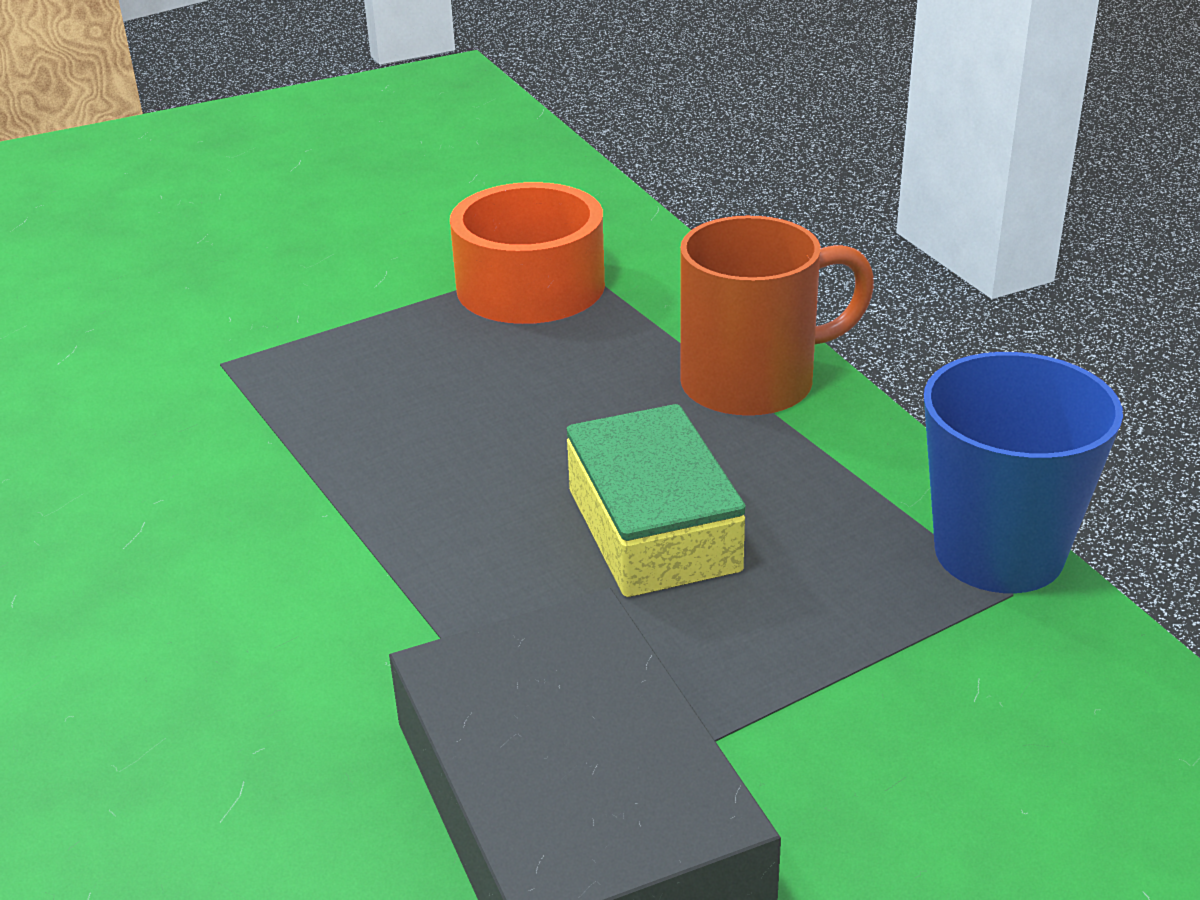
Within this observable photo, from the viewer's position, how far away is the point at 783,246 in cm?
82.8

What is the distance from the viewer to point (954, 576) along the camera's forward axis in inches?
27.62

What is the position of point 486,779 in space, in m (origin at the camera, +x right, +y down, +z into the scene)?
(-0.041, 0.119, 0.554)

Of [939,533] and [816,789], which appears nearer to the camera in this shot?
[816,789]

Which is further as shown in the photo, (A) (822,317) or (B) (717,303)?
(A) (822,317)

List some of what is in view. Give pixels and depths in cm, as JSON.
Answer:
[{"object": "sponge", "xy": [655, 500], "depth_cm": 69.1}]

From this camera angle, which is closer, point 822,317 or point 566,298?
point 566,298

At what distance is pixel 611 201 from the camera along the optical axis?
1.036 meters

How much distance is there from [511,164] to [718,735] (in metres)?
0.576

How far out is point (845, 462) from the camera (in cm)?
78.0

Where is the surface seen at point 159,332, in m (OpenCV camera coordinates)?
(-0.261, -0.070, 0.909)

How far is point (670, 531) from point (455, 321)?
279mm

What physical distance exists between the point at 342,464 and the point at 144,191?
0.386m

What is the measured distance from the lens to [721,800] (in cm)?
54.2

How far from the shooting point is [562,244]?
2.886 feet

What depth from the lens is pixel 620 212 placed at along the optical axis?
3.353 feet

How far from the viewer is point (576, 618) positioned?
0.624 meters

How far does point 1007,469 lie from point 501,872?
273 millimetres
